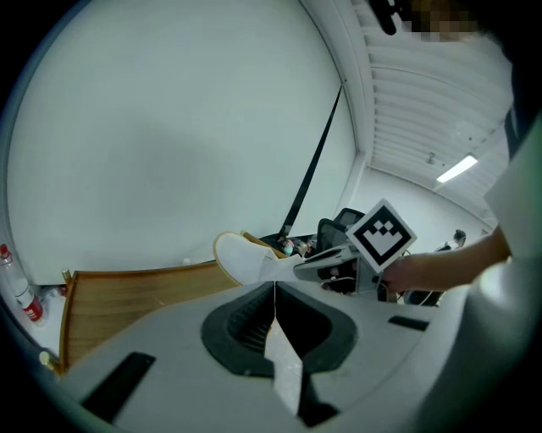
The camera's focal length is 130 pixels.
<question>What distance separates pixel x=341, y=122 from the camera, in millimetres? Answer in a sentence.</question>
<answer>Pixel x=341, y=122 lies at roughly 1308mm from the camera.</answer>
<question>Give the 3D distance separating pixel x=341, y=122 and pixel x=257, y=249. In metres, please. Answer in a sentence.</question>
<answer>The distance separating pixel x=341, y=122 and pixel x=257, y=249 is roughly 1.919m.</answer>
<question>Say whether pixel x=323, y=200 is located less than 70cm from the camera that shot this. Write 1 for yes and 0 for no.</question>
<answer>0</answer>
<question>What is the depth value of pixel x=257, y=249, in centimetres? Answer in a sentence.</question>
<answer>Measured from the camera, pixel x=257, y=249 is 26.7cm away.</answer>
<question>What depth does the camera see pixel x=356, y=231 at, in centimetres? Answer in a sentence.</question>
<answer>The camera sees pixel x=356, y=231 at a depth of 13.7cm.</answer>
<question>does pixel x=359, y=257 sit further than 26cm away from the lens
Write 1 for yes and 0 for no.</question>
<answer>0</answer>
